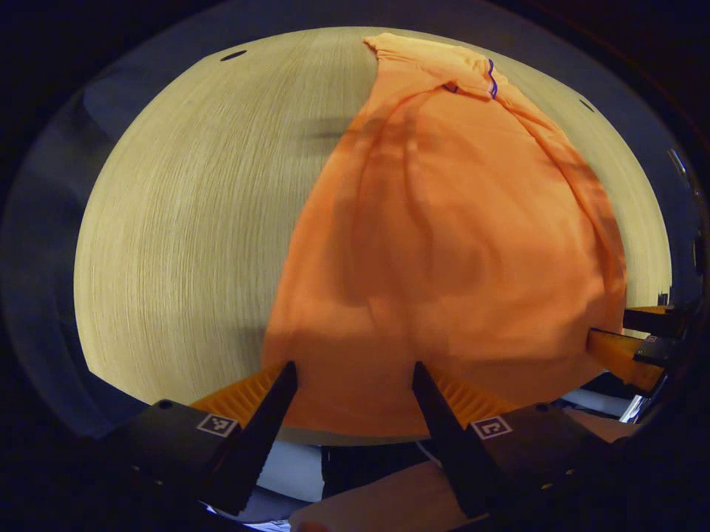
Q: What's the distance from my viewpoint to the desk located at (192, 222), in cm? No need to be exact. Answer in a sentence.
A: From where the picture was taken, the desk located at (192, 222) is about 15 cm away.
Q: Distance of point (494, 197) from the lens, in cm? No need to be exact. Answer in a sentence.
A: Relative to the camera, point (494, 197) sits at a depth of 15 cm.
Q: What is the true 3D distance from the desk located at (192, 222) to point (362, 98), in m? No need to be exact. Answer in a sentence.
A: Going straight from the desk located at (192, 222) to point (362, 98) covers 0.19 m.
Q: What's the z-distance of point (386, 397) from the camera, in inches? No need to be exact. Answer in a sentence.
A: The distance between the lens and point (386, 397) is 5 in.
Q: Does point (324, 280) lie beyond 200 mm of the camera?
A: no
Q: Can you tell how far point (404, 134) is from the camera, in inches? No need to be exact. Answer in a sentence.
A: Point (404, 134) sits 6 in from the camera.
